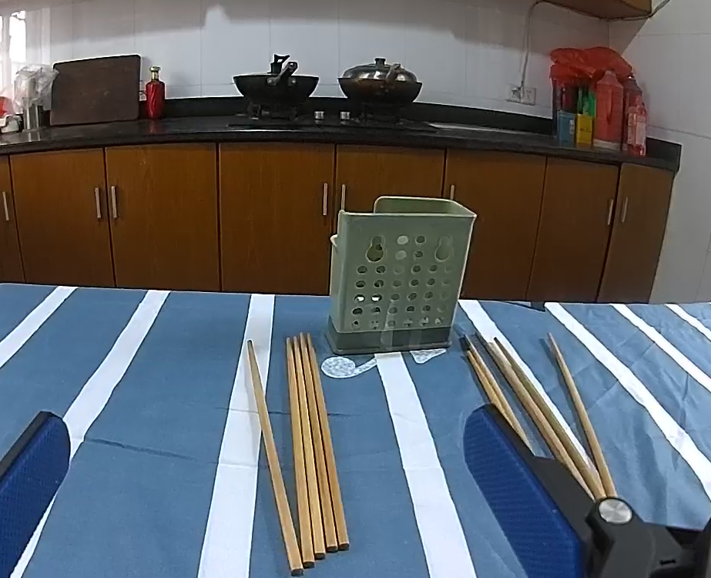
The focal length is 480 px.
Question: Report the depth value at the spot at pixel (44, 145). Measure in m.
Answer: 1.30 m.

Question: the depth at the spot at pixel (223, 213) in m?
Answer: 1.51 m.

Question: How far away does the spot at pixel (434, 28) sit from the point where this was shot in m?
Answer: 1.92 m.

Question: Which of the spot at pixel (42, 225) and the spot at pixel (584, 269) is at the greater distance from the camera?
Answer: The spot at pixel (584, 269).

Question: Give the depth of the spot at pixel (75, 289) relative to the camera. Measure in m.
Answer: 0.54 m.

